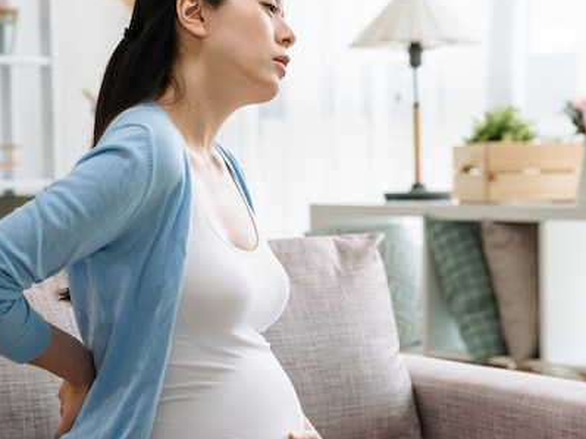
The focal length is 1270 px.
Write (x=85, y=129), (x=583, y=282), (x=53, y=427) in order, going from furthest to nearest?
(x=85, y=129)
(x=583, y=282)
(x=53, y=427)

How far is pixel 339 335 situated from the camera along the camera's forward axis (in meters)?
2.07

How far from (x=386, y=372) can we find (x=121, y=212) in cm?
89

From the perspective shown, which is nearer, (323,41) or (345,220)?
(345,220)

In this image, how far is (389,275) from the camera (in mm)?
3792

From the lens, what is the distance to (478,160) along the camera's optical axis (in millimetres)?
3543

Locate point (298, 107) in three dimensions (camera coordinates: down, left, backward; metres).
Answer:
(-0.41, -0.02, -4.72)

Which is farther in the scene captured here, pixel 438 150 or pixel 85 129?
pixel 85 129

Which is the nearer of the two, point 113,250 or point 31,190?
point 113,250

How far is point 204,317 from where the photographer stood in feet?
4.61

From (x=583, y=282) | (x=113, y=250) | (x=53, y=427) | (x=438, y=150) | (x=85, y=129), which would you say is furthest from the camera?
(x=85, y=129)

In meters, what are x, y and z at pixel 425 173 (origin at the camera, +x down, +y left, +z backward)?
(-0.16, -0.45, -4.34)

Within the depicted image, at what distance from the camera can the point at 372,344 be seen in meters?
2.10

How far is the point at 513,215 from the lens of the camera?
336cm

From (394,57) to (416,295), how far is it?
3.45 ft

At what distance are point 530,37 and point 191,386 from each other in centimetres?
286

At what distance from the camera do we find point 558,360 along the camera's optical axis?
333 cm

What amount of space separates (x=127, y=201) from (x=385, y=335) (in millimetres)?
907

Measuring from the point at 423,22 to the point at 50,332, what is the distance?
2.52m

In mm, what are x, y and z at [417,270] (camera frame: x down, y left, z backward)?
(155, -377, -3842)

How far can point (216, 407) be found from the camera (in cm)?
143

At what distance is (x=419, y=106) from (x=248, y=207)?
2553mm

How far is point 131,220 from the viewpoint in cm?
135
